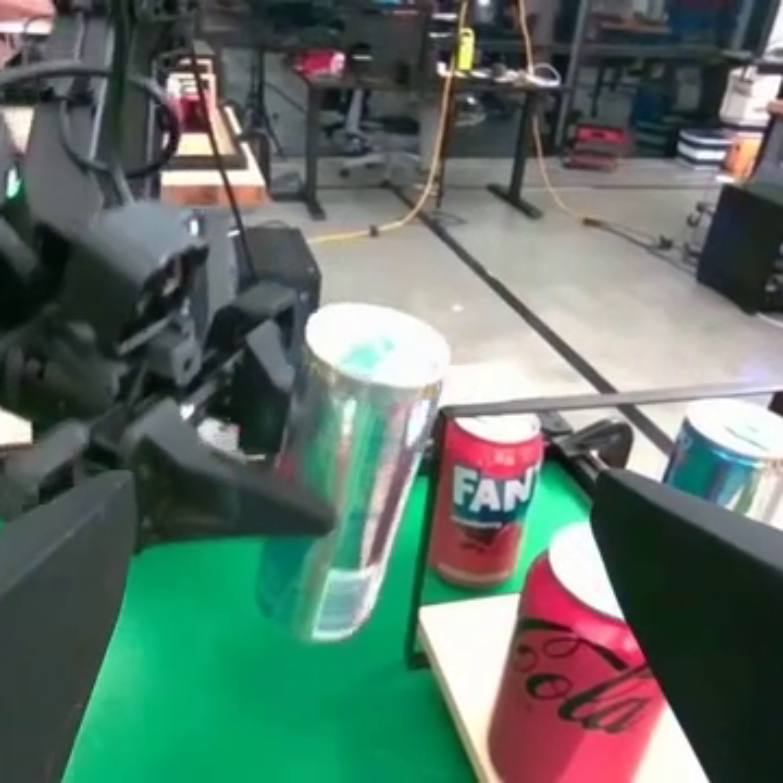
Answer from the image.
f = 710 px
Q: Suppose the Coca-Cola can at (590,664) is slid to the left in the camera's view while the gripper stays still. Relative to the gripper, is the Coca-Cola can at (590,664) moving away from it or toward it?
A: toward it
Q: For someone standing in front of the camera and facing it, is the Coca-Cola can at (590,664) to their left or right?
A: left
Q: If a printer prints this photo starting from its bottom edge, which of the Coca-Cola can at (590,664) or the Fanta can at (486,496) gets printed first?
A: the Coca-Cola can
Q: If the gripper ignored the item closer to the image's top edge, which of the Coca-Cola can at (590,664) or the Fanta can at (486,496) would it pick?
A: the Coca-Cola can
